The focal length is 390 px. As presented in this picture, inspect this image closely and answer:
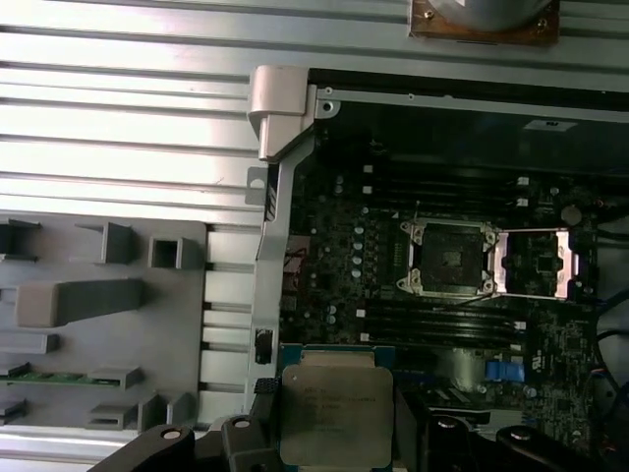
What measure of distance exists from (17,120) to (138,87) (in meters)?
0.13

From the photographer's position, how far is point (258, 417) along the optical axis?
0.12 m

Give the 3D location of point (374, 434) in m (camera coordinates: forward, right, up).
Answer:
(0.147, 0.024, -0.073)

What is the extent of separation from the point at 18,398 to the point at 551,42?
2.154 feet

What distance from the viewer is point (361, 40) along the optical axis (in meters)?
0.42

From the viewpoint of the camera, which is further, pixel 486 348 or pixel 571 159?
pixel 486 348

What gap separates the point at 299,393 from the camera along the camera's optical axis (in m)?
0.15

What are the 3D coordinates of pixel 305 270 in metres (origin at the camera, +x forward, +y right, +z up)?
(0.369, -0.007, -0.029)

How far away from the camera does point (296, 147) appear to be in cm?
24.7

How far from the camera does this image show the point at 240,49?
41.7cm

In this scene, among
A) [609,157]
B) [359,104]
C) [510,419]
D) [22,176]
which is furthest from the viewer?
[22,176]

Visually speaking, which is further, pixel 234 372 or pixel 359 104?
pixel 234 372

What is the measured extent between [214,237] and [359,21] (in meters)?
0.28

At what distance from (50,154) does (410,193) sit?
0.38 meters

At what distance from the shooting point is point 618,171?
360mm

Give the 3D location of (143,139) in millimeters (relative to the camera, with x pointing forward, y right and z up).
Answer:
(409, -178, 106)

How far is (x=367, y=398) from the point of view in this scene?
147 millimetres

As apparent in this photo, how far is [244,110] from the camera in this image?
411 mm

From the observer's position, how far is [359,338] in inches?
14.39

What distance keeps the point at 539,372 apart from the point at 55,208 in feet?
1.67

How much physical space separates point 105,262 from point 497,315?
0.37 meters

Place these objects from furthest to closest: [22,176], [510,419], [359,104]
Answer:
[22,176] > [510,419] > [359,104]
